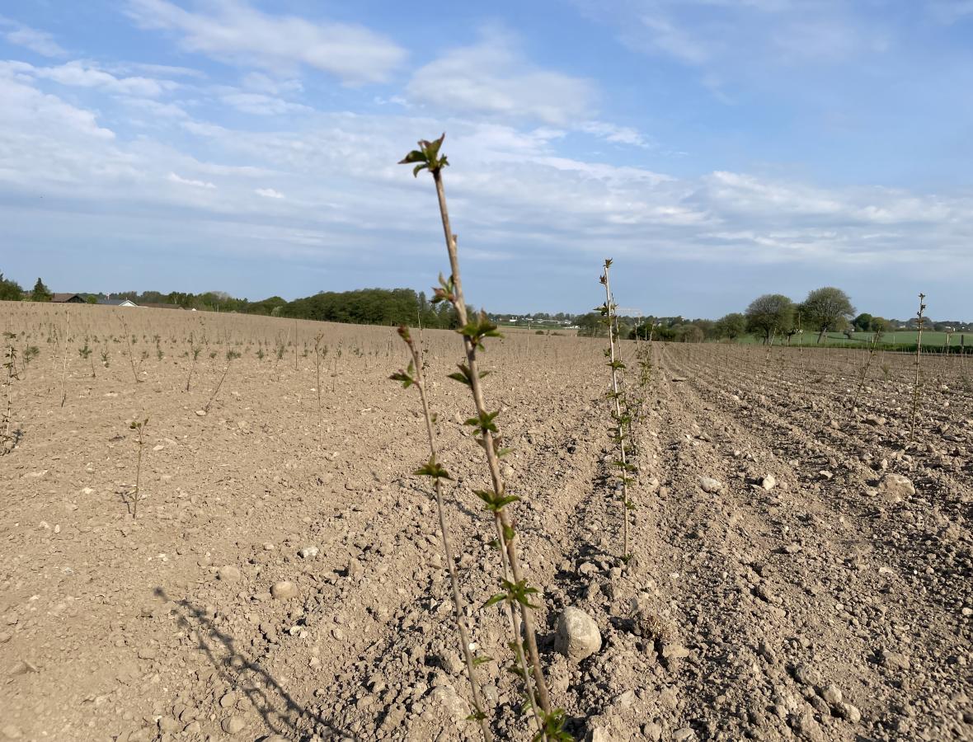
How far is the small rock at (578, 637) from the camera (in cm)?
300.1
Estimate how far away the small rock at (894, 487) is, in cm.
534.6
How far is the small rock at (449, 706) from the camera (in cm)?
267.0
